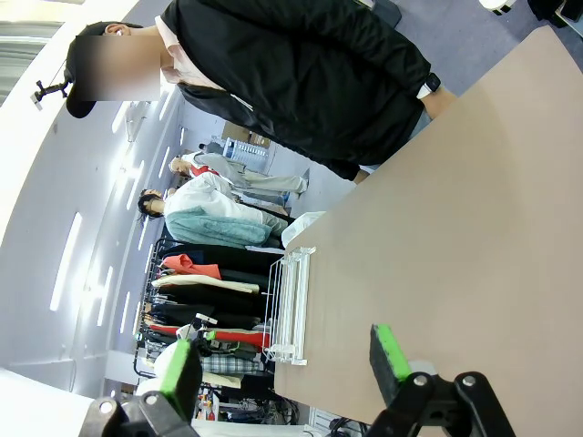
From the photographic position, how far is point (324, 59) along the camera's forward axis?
0.562 m
